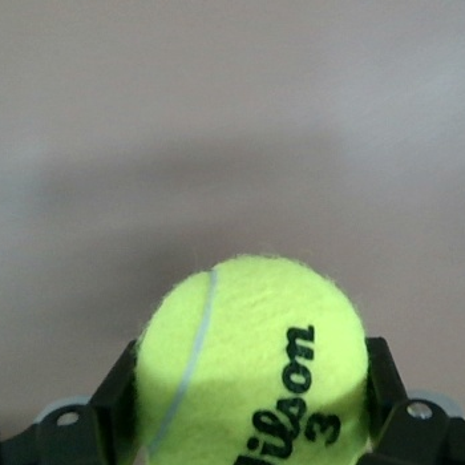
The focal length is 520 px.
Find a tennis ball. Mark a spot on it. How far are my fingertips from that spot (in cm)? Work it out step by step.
Where the fingertips would meet: pixel (257, 359), depth ~ 16.4 cm
Tennis ball: pixel (251, 370), depth ~ 12.0 cm
Ahead = object depth - fingertip depth = 12.0 - 16.4 = -4.4 cm
Right of the fingertips ~ 0.2 cm
Down from the fingertips ~ -1.4 cm
Distance = sqrt(ahead**2 + right**2 + down**2) = sqrt((-4.4)**2 + 0.2**2 + (-1.4)**2) = 4.6 cm
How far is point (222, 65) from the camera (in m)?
0.341
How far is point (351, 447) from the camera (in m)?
0.125
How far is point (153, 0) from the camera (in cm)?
33.9
